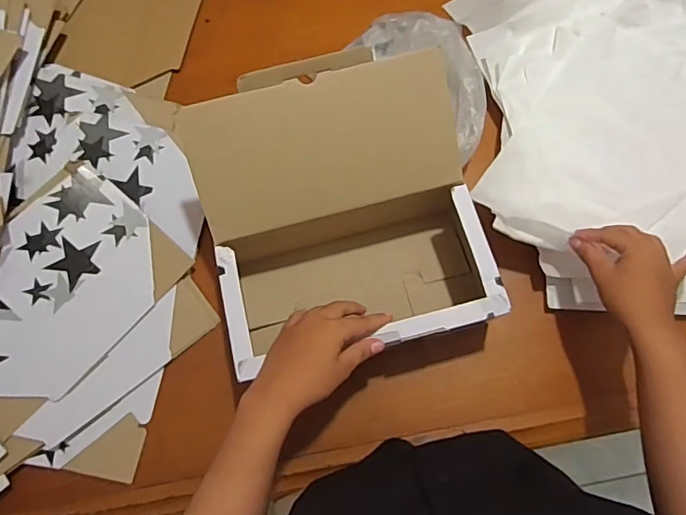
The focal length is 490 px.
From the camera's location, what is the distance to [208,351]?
0.610m

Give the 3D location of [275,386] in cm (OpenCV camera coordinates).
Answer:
(-5.7, 10.8, 43.1)

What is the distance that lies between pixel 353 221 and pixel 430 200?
3.98 inches

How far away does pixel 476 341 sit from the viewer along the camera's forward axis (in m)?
0.593

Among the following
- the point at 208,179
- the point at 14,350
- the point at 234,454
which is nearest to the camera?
the point at 234,454

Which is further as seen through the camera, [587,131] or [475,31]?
[475,31]

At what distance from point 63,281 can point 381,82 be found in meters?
0.435

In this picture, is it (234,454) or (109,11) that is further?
(109,11)

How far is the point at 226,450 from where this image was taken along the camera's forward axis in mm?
413

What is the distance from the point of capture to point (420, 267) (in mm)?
616

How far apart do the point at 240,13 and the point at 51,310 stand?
0.497 meters

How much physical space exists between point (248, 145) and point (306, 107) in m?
0.070

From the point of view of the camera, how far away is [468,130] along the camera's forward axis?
0.598m

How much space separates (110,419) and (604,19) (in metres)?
0.794

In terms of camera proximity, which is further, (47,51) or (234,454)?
(47,51)

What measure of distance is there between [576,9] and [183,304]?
2.125ft

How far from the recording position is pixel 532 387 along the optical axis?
22.74 inches

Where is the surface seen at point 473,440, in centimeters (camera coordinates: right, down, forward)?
(10.5, 14.5, 41.2)

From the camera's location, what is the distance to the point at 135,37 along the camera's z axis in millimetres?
710

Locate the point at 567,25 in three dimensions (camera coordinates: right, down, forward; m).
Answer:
(0.303, -0.314, 0.646)

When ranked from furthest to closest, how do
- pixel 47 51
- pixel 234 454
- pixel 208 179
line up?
1. pixel 47 51
2. pixel 208 179
3. pixel 234 454

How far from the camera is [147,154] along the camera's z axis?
64.6cm

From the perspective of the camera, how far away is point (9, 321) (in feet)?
1.880
